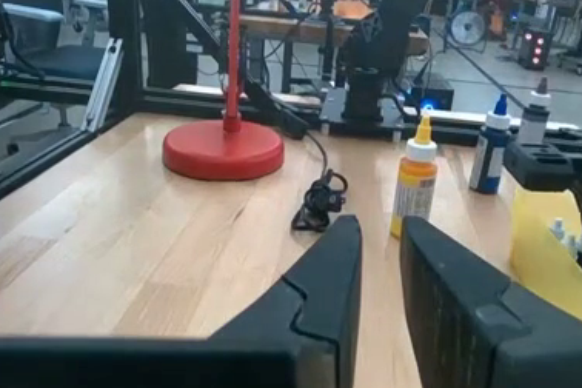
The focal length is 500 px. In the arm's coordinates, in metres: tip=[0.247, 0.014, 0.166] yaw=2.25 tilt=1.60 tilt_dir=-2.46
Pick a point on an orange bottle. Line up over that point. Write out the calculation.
Orange bottle: pixel (418, 163)
Spot straight below the gripper: below the picture
Gap right in the picture: about 0.073 m
Gap up in the picture: about 0.332 m
Picture right, in the arm's axes = (cos(yaw), sin(yaw)) = (cos(2.25), sin(2.25)) = (-0.628, 0.778)
Picture up, in the arm's axes = (-sin(yaw), cos(yaw)) = (-0.778, -0.628)
Move = gap right * picture right + gap up * picture up = 0.073 * (-0.628, 0.778) + 0.332 * (-0.778, -0.628) = (-0.304, -0.152) m
New position = tip + move = (0.247, 0.014) + (-0.304, -0.152) = (-0.057, -0.138) m
Length of the move = sqrt((-0.304)^2 + (-0.152)^2) = 0.340 m
Lined up already (within 0.02 m)? 0.340 >= 0.02, so no
